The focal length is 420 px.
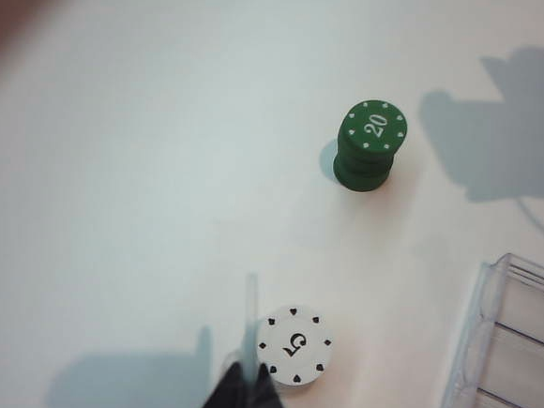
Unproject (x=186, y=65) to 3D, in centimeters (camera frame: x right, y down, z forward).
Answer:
(-6.9, -11.2, 34.9)

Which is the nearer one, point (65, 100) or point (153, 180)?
point (153, 180)

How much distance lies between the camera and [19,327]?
0.264 metres

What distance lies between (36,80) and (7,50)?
0.141 ft

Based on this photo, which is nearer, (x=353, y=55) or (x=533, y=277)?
(x=533, y=277)

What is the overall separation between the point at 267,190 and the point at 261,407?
22.7 centimetres

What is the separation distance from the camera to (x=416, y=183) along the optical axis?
0.304 m

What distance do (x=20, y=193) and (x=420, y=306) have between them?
280 millimetres

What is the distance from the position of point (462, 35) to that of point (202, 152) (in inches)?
9.62

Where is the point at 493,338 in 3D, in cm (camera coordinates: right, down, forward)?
(13.8, 8.3, 26.0)

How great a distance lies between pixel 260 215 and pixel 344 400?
128mm

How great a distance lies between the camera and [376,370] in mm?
253

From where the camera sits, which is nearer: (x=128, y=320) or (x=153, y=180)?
(x=128, y=320)

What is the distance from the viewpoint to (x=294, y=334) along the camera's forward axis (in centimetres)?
21.2

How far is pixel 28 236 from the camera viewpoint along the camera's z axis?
0.288 metres

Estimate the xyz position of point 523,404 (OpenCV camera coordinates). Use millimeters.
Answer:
(148, 118, 244)

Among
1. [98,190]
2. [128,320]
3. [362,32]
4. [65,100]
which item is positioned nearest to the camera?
[128,320]

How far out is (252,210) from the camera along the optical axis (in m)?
0.296

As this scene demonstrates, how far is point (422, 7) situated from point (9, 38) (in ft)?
1.147

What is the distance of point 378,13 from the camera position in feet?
1.222

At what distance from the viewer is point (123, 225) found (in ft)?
0.958

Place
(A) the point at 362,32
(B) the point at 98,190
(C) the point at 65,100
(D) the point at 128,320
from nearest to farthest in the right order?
(D) the point at 128,320 < (B) the point at 98,190 < (C) the point at 65,100 < (A) the point at 362,32

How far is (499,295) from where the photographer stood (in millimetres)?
271
